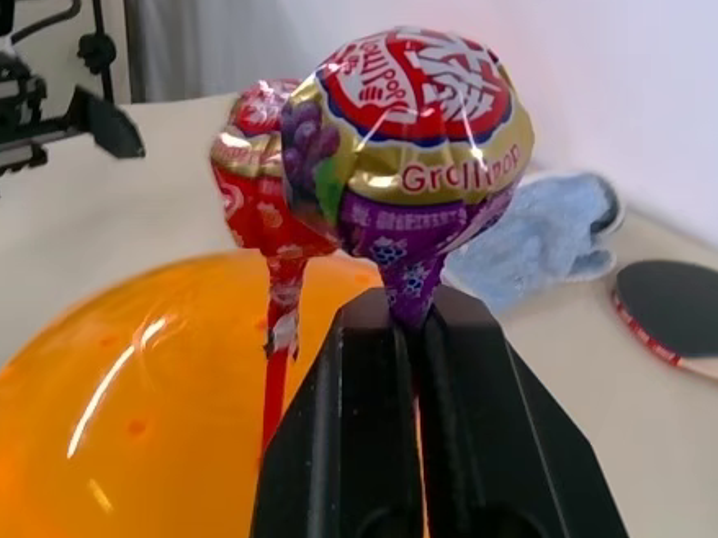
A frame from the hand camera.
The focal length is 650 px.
Relative to the camera, point (362, 219) sits at a depth of 0.078 m.
Relative to the camera, the purple lollipop at (414, 139) sits at a depth of 0.076 m.
Comparing point (298, 412) with point (581, 237), the nearer to the camera is point (298, 412).
By my estimate, point (566, 455) is 0.064 m from the camera.
The distance from the camera to point (488, 362) is 0.076 m.
The range from the camera to point (406, 110) is 0.077 m.
Seen from the camera, point (287, 164) lies at a depth of 0.087 m.
